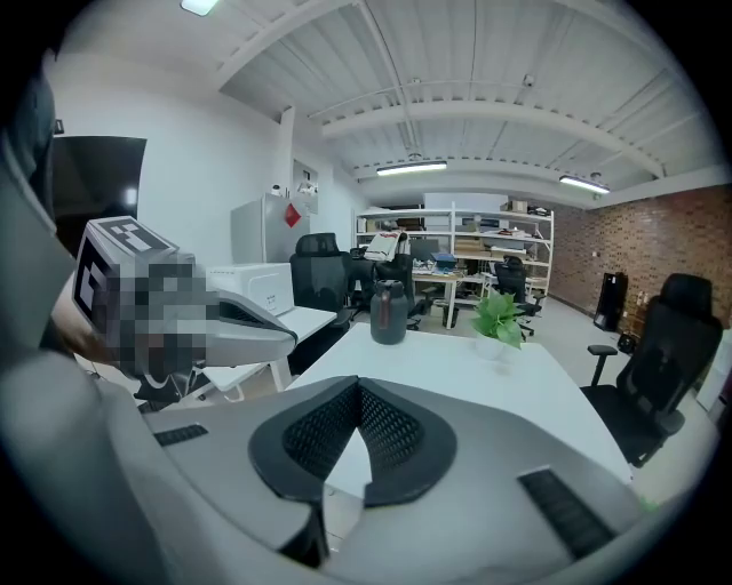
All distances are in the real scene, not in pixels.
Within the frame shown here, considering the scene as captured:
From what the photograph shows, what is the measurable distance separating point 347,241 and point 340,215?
55.4cm

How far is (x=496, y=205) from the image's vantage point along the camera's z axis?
10.922ft

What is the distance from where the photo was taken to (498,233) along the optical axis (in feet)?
8.283

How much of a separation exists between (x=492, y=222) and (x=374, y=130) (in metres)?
2.705

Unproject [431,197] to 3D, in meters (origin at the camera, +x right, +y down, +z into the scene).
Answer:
(1.808, -2.379, 3.962)

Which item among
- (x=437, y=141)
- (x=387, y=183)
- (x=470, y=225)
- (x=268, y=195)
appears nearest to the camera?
(x=268, y=195)

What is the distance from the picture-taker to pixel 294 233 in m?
1.346

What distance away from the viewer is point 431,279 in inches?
85.26

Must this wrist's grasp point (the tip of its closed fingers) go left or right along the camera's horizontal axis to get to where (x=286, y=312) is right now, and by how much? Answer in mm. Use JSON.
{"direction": "left", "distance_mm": 387}

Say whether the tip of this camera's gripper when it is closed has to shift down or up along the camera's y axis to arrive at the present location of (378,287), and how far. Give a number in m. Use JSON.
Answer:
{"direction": "up", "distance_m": 0.059}

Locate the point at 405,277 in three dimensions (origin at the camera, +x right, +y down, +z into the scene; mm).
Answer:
(424, -117, 1638)

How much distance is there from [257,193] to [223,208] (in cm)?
42.5

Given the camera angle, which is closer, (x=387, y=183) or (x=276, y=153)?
(x=276, y=153)

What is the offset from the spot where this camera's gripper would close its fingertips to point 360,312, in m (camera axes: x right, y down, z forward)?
(-0.007, 0.342, 2.774)

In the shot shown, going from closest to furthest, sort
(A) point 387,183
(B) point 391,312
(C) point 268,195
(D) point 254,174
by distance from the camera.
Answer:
(B) point 391,312, (C) point 268,195, (D) point 254,174, (A) point 387,183

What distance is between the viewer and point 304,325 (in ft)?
2.360

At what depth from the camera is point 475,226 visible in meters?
2.730

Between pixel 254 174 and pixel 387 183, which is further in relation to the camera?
pixel 387 183

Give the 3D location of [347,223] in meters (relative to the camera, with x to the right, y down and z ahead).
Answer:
(-0.288, -1.306, 3.287)

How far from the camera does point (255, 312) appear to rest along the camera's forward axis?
16.1 centimetres

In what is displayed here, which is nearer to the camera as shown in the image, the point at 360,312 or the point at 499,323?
the point at 499,323

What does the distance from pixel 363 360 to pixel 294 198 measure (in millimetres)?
1875

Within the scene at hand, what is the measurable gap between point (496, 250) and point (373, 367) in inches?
127.47

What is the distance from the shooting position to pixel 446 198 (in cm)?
381.1

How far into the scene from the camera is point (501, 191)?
8.927ft

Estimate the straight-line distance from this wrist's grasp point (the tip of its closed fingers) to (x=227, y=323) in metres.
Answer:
0.109
